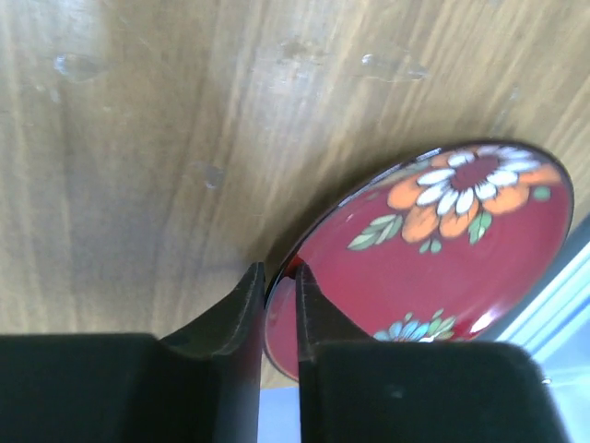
What's the z-distance of the point at (335, 269) from the camera? Tell me briefly.
About 16.0 cm from the camera.
What's the z-distance of the point at (506, 240) from the camera? Tell me briefly.
About 18.2 cm from the camera.
What's the z-distance of the point at (492, 329) from the camera? Tell me briefly.
About 27.9 cm from the camera.
What's the z-distance of the point at (428, 310) from the camera? Tell me briefly.
About 20.6 cm from the camera.
What's the z-distance of the point at (165, 204) from the camera? Tell me briefly.
About 12.6 cm from the camera.
What's the z-distance of the point at (43, 239) from the camera? Tell me briefly.
About 12.1 cm from the camera.
